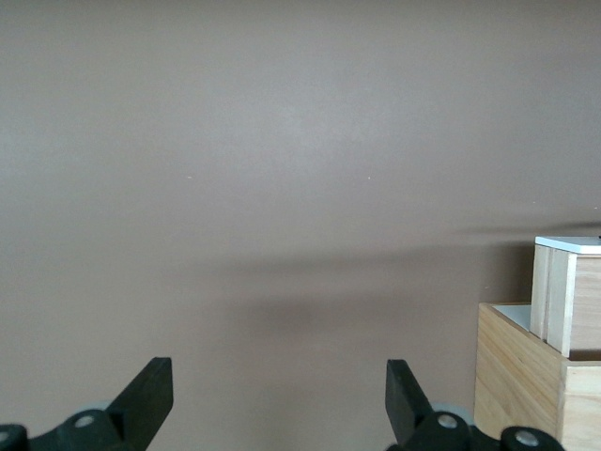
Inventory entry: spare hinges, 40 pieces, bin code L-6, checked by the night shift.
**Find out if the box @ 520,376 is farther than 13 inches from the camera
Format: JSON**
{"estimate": true}

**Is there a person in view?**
No, nobody is visible.

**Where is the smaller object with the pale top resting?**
It is resting on or in the larger wooden box.

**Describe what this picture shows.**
Two black gripper fingers are in front of a plain greyish wall, with light wooden box-like objects at the right edge.

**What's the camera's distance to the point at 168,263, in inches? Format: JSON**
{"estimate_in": 23.0}

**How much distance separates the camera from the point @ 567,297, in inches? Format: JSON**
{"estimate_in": 16.1}

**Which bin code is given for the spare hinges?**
L-6

